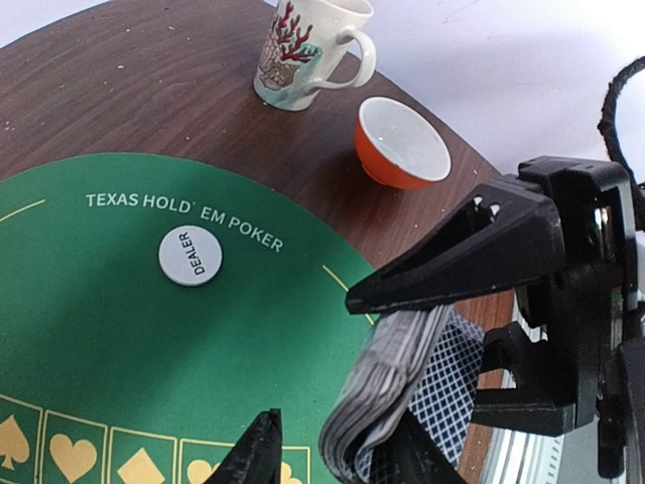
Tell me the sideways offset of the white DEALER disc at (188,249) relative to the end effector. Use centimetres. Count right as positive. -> -10.8
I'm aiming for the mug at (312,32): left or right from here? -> left
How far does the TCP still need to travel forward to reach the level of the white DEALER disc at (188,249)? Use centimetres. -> 14.7
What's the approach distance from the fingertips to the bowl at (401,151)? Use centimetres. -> 33.0
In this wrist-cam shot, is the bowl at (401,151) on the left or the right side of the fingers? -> right
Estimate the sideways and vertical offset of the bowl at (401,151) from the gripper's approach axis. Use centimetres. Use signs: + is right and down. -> 7.4, -3.4
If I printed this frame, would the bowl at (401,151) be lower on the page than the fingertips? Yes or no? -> no
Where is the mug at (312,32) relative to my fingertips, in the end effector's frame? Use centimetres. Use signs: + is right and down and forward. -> -2.3, -15.6, 26.2
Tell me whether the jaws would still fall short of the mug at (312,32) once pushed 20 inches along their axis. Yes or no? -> no
